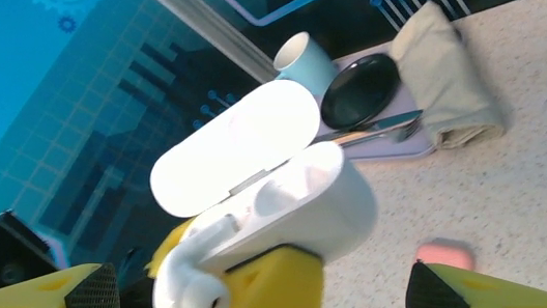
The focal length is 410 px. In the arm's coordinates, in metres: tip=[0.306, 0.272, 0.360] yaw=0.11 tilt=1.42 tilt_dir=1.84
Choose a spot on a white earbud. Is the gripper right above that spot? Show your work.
White earbud: pixel (188, 295)
Where the gripper would land: below the picture
Error right in the picture ≈ -0.020 m
Error up in the picture ≈ 0.003 m
Picture right, in the arm's axes = (cos(yaw), sin(yaw)) = (cos(0.11), sin(0.11)) = (0.994, 0.110)
Picture up, in the arm's axes = (-sin(yaw), cos(yaw)) = (-0.110, 0.994)
Move = error right × picture right + error up × picture up = -0.020 × (0.994, 0.110) + 0.003 × (-0.110, 0.994) = (-0.020, 0.001) m
Target = tip + move = (0.306, 0.272) + (-0.020, 0.001) = (0.286, 0.273) m
Distance to move = √((-0.020)² + 0.001²) = 0.02002 m
Lined up (within 0.02 m)? 0.02002 ≥ 0.02, so no
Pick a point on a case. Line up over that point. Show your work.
Case: pixel (252, 166)
Where the gripper would land: below the picture
Error right in the picture ≈ -0.001 m
Error up in the picture ≈ 0.038 m
Picture right, in the arm's axes = (cos(yaw), sin(yaw)) = (cos(0.11), sin(0.11)) = (0.994, 0.110)
Picture up, in the arm's axes = (-sin(yaw), cos(yaw)) = (-0.110, 0.994)
Move = error right × picture right + error up × picture up = -0.001 × (0.994, 0.110) + 0.038 × (-0.110, 0.994) = (-0.005, 0.038) m
Target = tip + move = (0.306, 0.272) + (-0.005, 0.038) = (0.301, 0.310) m
Distance to move = √((-0.005)² + 0.038²) = 0.038 m
Lined up before the move (within 0.02 m)? 0.038 ≥ 0.02, so no
